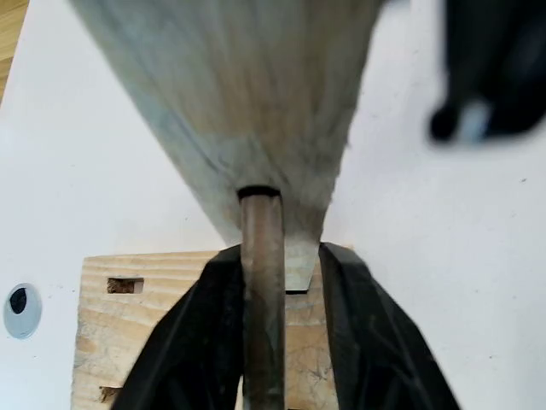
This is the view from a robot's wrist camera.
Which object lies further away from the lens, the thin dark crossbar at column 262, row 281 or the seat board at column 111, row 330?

the seat board

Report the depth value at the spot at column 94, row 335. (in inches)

about 6.8 in

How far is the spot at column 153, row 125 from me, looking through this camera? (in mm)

about 59 mm

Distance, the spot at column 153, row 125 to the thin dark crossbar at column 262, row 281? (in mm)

about 47 mm

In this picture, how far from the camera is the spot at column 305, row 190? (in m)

about 0.077 m

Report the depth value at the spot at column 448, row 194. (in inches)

about 7.2 in

